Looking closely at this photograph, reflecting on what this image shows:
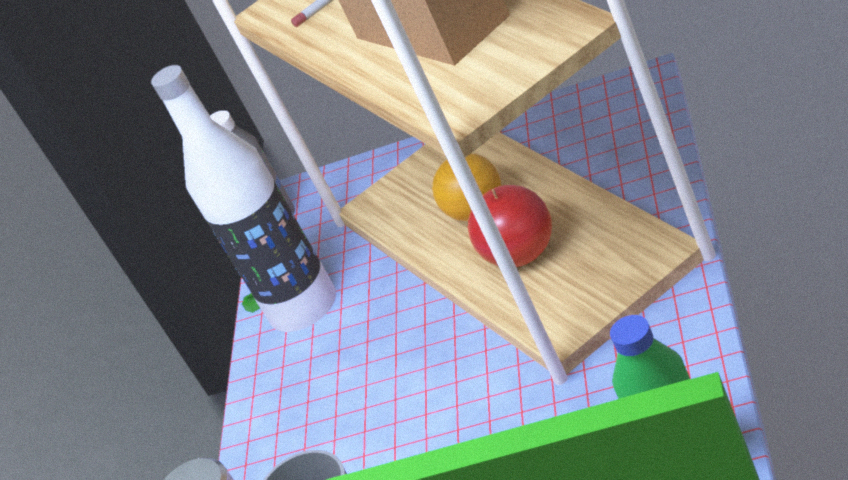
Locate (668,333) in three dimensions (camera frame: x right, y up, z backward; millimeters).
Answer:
(215, -82, -1404)

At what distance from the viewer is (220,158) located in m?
1.49

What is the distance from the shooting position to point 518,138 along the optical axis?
67.13 inches

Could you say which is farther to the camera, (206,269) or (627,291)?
(206,269)

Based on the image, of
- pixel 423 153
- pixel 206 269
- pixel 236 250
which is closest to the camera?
pixel 236 250

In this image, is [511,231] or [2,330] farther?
[2,330]

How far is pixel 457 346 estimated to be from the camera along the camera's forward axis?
149.6 centimetres

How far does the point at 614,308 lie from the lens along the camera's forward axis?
1.43m

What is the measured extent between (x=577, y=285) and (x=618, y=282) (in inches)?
1.58

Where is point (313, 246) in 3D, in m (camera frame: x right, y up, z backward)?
(-0.118, -0.007, -1.701)

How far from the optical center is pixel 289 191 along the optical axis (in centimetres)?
179.6

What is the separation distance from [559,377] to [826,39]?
1741 mm

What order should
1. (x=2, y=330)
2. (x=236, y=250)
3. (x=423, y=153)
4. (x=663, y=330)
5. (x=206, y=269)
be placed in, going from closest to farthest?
(x=663, y=330)
(x=236, y=250)
(x=423, y=153)
(x=206, y=269)
(x=2, y=330)

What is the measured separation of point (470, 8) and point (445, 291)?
32.3 cm

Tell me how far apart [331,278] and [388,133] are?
164.4 centimetres

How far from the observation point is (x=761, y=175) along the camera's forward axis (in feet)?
8.98

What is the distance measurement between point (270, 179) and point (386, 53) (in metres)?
0.21

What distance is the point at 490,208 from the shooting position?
1485 millimetres

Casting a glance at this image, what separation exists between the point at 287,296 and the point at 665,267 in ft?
1.24

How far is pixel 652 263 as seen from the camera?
57.27 inches

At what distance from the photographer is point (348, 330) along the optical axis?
157.4cm

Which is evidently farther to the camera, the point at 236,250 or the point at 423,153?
the point at 423,153

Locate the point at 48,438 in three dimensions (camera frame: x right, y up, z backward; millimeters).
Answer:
(-693, -366, -2946)
